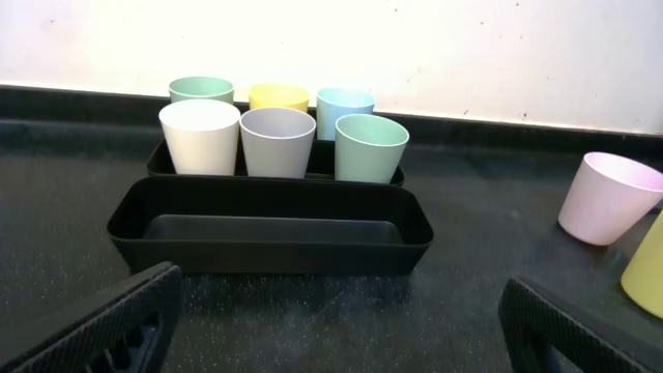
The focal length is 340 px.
Input: How far does the arm still need to advance before the fingertips are even with the yellow cup near (267, 94)?
Output: about 13.3 inches
Input: Which is nearer the gripper: the tray near (214, 224), or the pale lilac cup near (615, 192)?
Output: the tray
Input: Is the yellow cup near (267, 94) to the gripper's left or to its right?
Output: left
